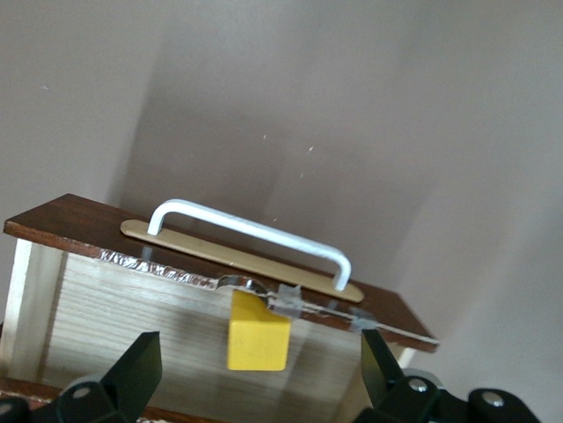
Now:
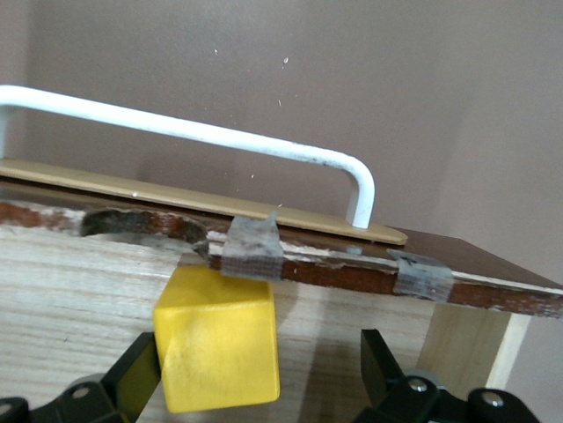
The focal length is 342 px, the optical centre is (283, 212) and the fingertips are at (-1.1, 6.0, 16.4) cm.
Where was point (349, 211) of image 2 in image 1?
[334, 280]
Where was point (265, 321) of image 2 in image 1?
[285, 332]
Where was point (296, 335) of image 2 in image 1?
[295, 335]
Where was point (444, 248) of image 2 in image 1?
[383, 304]
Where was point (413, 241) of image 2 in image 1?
[368, 296]
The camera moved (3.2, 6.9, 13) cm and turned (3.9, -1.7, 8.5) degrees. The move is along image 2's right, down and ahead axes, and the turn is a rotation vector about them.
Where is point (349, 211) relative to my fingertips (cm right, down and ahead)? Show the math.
In image 1: (334, 280)
Lens distortion: small
Corrected for the turn = (334, 280) rotated by (-3.9, 1.7, -8.5) degrees = (357, 296)
Shift in y = 296 - 211 = 85 px
Pixels from centre = 296 - 212 = 84 px
Depth = (focal length * move down - pixels from centre * move ahead) / shift = (342 * 6.9 - 84 * 13) / 85 = (2359.8 - 1092) / 85 = 1267.8 / 85 = 14.9 cm
Right of the camera = (x - centre x) * depth / focal length = (349 - 283) * 14.9 / 342 = 2.9 cm
Down from the camera = (y - centre y) * depth / focal length = (211 - 212) * 14.9 / 342 = 0.0 cm
Offset = (right, down, depth) - fingertips = (2.9, 0.0, 14.9) - (-1.1, 6.0, 16.4) = (4.0, -6.0, -1.5) cm
Between the fingers? no
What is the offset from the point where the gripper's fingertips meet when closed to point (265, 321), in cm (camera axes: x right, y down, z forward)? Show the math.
In image 1: (285, 332)
Lens distortion: small
Corrected for the turn = (285, 332) rotated by (-3.9, 1.7, -8.5) degrees = (315, 356)
Shift in x = 315 - 265 = 50 px
Pixels from centre = 315 - 283 = 32 px
Depth = (focal length * move right - pixels from centre * move ahead) / shift = (342 * 3.2 - 32 * 13) / 50 = (1094.4 - 416) / 50 = 678.4 / 50 = 13.6 cm
Right of the camera = (x - centre x) * depth / focal length = (265 - 283) * 13.6 / 342 = -0.7 cm
Down from the camera = (y - centre y) * depth / focal length = (321 - 212) * 13.6 / 342 = 4.3 cm
Offset = (right, down, depth) - fingertips = (-0.7, 4.3, 13.6) - (-1.1, 6.0, 16.4) = (0.4, -1.7, -2.8) cm
Between the fingers? no
